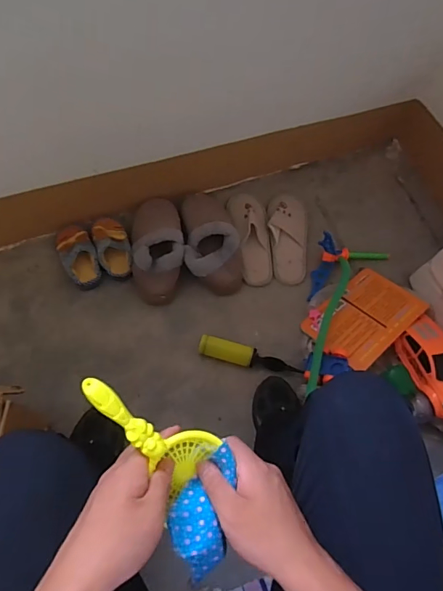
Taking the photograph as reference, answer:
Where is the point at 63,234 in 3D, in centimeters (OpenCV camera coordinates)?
(-38.1, -14.8, 100.9)

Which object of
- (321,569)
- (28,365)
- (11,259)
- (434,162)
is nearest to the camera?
(321,569)

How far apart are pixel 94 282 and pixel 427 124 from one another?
3.158 feet

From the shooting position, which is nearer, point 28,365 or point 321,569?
point 321,569

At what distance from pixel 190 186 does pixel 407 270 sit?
609 millimetres

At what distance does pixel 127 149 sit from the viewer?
0.928 metres

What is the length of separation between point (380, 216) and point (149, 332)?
0.696m

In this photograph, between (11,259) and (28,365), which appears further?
(11,259)

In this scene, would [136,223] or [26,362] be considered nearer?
[26,362]

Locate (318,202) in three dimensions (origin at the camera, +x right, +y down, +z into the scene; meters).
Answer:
(0.271, -0.259, 1.169)

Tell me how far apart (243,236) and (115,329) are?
38.4cm

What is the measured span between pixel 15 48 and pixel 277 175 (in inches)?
27.17

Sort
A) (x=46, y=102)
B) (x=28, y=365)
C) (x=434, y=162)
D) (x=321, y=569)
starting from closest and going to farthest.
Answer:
(x=321, y=569) < (x=46, y=102) < (x=28, y=365) < (x=434, y=162)

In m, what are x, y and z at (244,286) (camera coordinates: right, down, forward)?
(0.056, -0.022, 1.025)

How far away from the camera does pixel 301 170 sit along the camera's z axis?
3.851 feet

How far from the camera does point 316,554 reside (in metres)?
0.345

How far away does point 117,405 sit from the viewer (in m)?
0.365

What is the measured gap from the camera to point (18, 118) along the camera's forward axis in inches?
32.47

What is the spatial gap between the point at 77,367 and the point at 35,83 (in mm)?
565

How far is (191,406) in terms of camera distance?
0.904 meters

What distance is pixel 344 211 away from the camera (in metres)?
1.155

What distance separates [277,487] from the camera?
0.372 meters

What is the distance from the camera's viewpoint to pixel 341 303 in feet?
3.279
